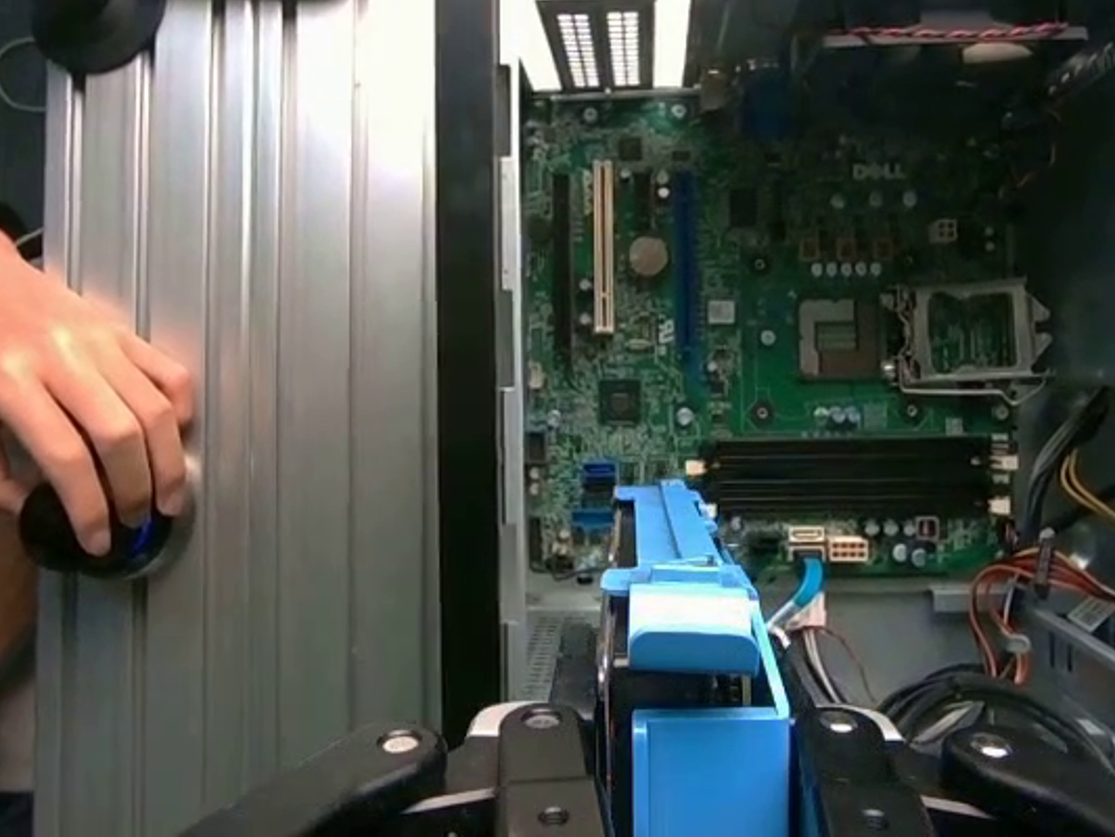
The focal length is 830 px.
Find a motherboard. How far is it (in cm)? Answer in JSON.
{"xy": [781, 325], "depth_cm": 41.6}
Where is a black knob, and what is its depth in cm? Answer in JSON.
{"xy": [53, 545], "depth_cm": 39.5}
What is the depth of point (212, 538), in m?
0.45
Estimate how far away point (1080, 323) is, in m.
0.36
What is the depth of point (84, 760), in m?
0.44
